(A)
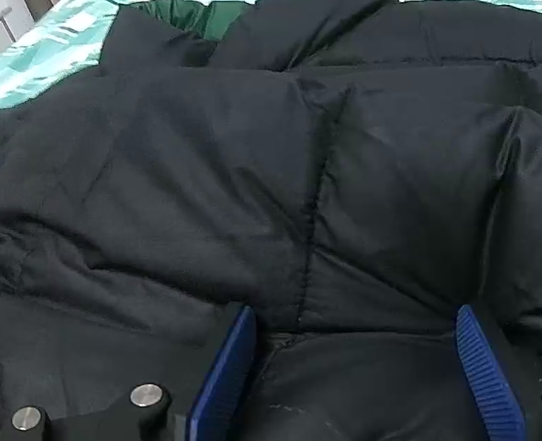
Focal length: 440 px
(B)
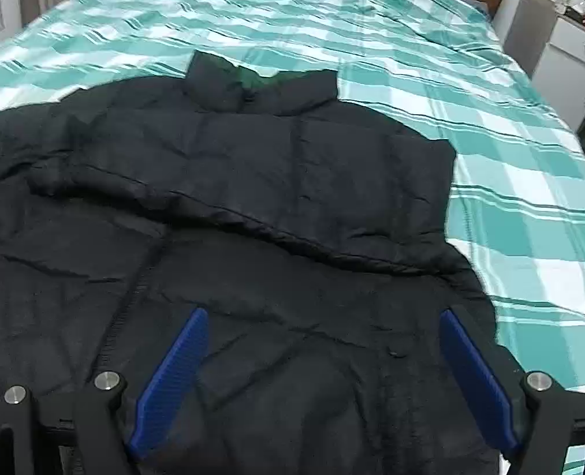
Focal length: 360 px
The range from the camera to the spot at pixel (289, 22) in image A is 21.5cm.
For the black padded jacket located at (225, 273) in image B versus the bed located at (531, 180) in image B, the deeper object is the bed.
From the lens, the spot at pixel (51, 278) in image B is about 21.8cm away.
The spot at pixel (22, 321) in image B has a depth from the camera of 18.6cm.
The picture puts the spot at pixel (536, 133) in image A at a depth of 10.1cm.
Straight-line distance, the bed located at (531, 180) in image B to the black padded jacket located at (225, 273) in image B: 45.5cm.
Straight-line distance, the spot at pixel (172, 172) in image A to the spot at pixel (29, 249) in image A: 7.1cm.
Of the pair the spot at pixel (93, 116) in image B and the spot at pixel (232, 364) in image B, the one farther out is the spot at pixel (93, 116) in image B.
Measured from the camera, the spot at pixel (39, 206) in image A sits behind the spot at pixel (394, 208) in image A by 4.4cm.
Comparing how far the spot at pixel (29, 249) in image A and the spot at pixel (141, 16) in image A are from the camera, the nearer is the spot at pixel (29, 249) in image A.
